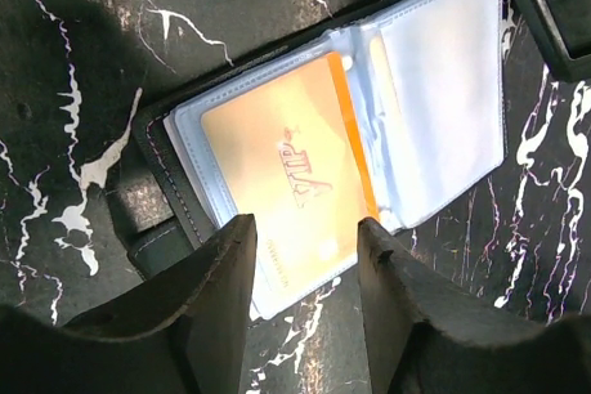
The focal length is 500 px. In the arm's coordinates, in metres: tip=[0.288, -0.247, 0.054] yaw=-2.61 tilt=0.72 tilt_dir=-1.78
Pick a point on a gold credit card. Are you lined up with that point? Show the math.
Gold credit card: at (285, 140)
Going straight down, the gripper lands at: (257, 188)
Error right in the picture ≈ 0.011 m
Error up in the picture ≈ 0.017 m
Picture right, in the arm's axes = (cos(yaw), sin(yaw)) = (cos(-2.61), sin(-2.61)) = (-0.862, -0.507)
Picture up, in the arm's axes = (-sin(yaw), cos(yaw)) = (0.507, -0.862)
Move = error right × picture right + error up × picture up = 0.011 × (-0.862, -0.507) + 0.017 × (0.507, -0.862) = (-0.001, -0.020) m
Target = tip + move = (0.288, -0.247) + (-0.001, -0.020) = (0.287, -0.267) m
Length of the move = √((-0.001)² + (-0.020)²) = 0.02002 m
Lined up (within 0.02 m)? 0.02002 ≥ 0.02, so no
